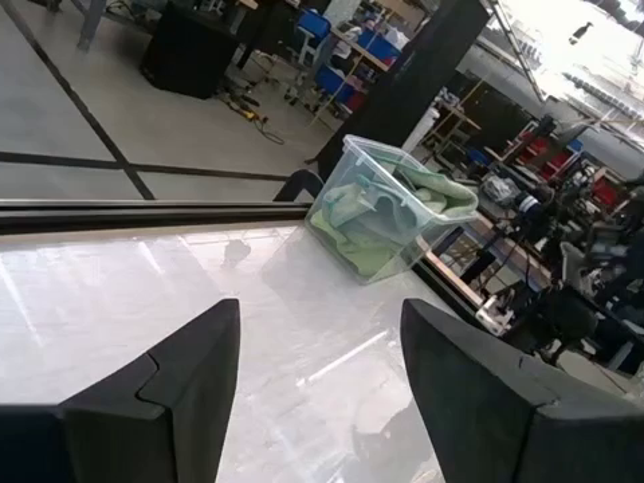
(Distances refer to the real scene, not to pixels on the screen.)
d(the spot at x=495, y=40, the spot at x=313, y=389):
5073mm
Distance (the spot at x=459, y=32, the spot at x=623, y=452):
3588mm
depth of the spot at x=459, y=32:
3169mm
the spot at x=447, y=122 / the spot at x=482, y=306 distance:
4399mm
